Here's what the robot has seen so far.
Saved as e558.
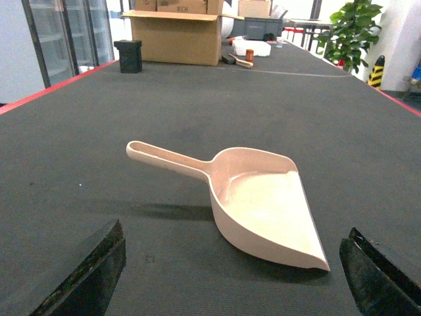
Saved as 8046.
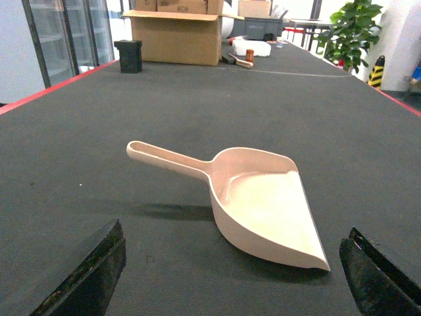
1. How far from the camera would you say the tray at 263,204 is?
43.6 cm
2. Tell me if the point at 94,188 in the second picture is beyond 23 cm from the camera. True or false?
true
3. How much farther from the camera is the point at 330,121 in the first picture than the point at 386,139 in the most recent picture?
12.3 cm
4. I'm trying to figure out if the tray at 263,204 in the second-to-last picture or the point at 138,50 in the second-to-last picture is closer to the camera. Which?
the tray at 263,204 in the second-to-last picture
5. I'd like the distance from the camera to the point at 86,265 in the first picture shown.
7.8 cm
